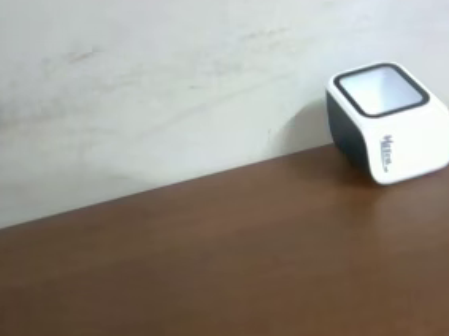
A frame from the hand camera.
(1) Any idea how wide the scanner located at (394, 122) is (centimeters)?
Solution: ~12.0 cm
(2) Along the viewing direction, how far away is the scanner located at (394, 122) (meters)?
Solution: ~0.494 m
